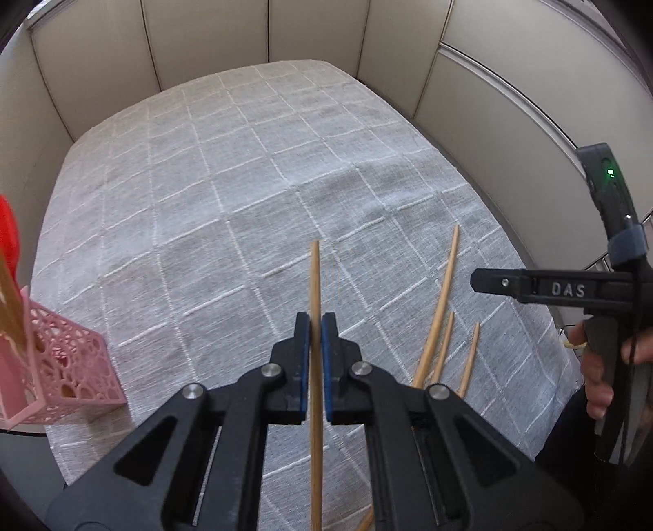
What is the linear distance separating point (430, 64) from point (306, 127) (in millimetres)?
618

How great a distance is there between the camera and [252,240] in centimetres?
20.8

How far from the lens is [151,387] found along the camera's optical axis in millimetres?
145

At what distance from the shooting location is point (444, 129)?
2.148ft

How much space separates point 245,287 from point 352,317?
8.3 centimetres

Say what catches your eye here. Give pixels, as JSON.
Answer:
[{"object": "chopstick", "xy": [314, 278]}]

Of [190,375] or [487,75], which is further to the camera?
[487,75]

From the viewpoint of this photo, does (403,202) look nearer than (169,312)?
No

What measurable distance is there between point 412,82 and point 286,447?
950mm

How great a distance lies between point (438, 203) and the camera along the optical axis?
0.24m

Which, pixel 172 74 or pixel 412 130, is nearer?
pixel 412 130

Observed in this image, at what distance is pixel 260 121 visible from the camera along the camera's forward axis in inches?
11.62

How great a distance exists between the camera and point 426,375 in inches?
6.60

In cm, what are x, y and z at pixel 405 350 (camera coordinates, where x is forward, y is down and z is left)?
(17.7, 7.0, -6.9)

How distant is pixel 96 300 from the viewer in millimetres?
168

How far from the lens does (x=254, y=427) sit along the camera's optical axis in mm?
50

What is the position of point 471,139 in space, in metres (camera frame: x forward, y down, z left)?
(0.576, -0.344, -0.453)

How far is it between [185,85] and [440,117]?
0.71m
